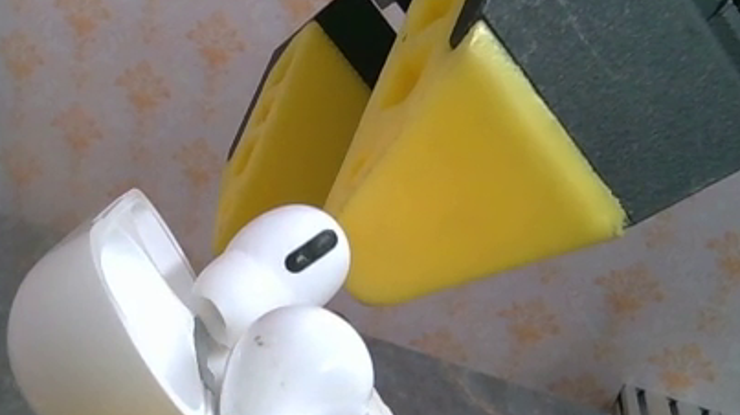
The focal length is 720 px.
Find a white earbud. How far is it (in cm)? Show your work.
Location: (298, 379)
Edge pixels: (223, 388), (373, 388)
Apparent size = 373 - 223 = 150 px
Physical size ~ 1.5 cm
Distance from the camera = focal length * physical size / apparent size = 720 * 1.5 / 150 = 7.2 cm
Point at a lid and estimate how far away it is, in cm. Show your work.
Location: (101, 320)
Edge pixels: (8, 339), (192, 314)
Apparent size = sqrt((192 - 8)**2 + (339 - 314)**2) = 186 px
Physical size ~ 1.8 cm
Distance from the camera = focal length * physical size / apparent size = 720 * 1.8 / 186 = 7.0 cm
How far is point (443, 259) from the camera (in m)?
0.102
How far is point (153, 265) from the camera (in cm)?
7.4
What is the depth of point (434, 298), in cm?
71.4
